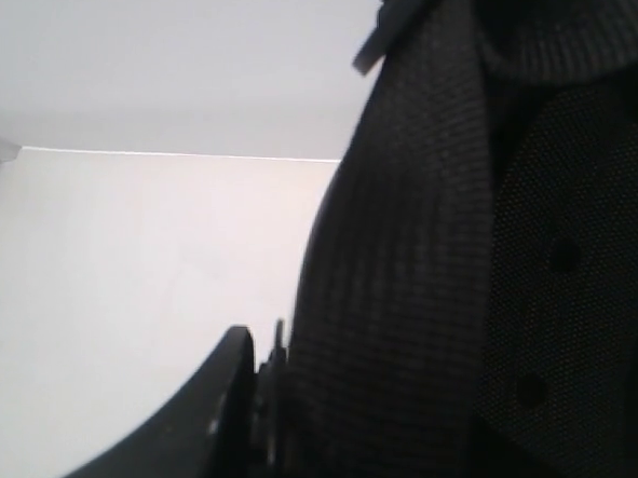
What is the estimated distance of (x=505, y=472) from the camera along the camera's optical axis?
0.219ft

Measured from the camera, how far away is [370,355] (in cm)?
7.7

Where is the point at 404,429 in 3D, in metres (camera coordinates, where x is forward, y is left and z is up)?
(0.078, -0.012, -0.027)

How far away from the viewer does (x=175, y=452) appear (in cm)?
7.1

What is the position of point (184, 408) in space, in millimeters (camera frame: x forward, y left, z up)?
(83, 21, -26)

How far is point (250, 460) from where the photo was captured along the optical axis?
86mm

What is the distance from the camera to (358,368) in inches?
3.04

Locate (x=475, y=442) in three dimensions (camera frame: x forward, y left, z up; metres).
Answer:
(0.073, -0.021, -0.027)

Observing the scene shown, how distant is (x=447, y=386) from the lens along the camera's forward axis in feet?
0.24

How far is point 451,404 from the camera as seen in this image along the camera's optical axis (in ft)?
0.24

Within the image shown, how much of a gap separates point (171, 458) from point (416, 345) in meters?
0.04

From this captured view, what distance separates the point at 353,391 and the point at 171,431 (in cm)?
2.6

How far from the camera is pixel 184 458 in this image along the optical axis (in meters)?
0.07

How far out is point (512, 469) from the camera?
0.07 m
